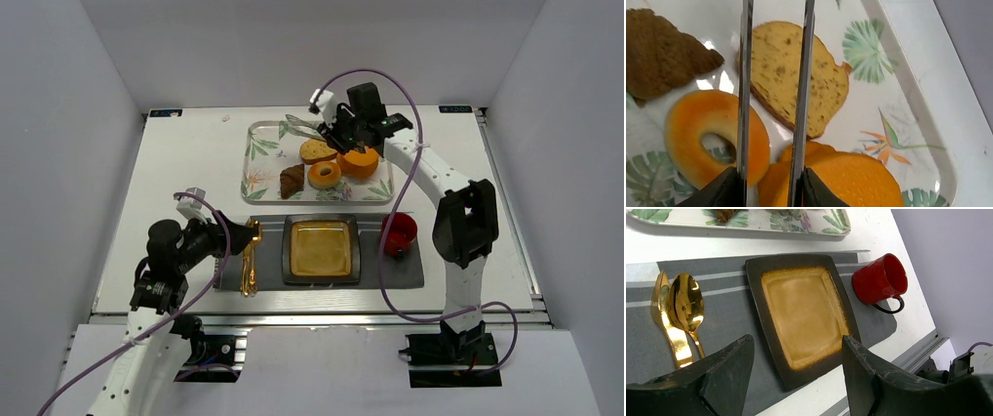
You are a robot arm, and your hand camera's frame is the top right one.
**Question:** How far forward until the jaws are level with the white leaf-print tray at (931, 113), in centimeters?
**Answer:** The white leaf-print tray at (931, 113) is 16.6 centimeters ahead.

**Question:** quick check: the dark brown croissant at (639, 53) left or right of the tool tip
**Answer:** Should be left.

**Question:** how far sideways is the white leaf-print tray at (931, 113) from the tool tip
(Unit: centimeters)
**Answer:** About 17.4 centimeters to the right.

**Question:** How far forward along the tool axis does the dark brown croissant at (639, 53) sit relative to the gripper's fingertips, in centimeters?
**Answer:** 11.3 centimeters in the pointing direction.

